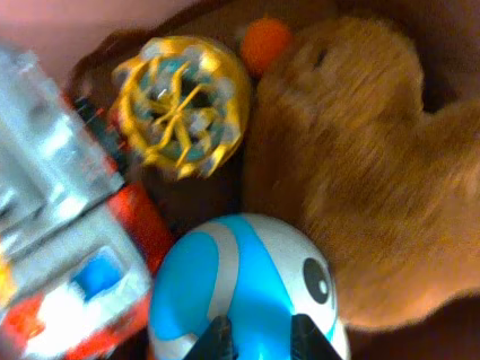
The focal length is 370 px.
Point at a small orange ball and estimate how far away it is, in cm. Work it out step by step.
Pixel: (263, 44)
Edge pixels: (245, 62), (280, 21)
Size in the image = sqrt((280 - 245)^2 + (62 - 21)^2) = 54 px
Real size: about 2.3 cm
Distance from the camera = focal length * real size / size in the image = 370 * 2.3 / 54 = 15.8 cm
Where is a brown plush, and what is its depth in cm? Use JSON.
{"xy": [399, 203], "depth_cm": 11.5}
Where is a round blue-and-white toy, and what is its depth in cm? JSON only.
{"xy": [241, 283], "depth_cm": 9.8}
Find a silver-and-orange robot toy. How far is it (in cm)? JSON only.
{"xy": [26, 226], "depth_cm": 9.4}
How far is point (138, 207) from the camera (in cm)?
12.9
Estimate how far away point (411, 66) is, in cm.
12.5
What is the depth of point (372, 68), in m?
0.120
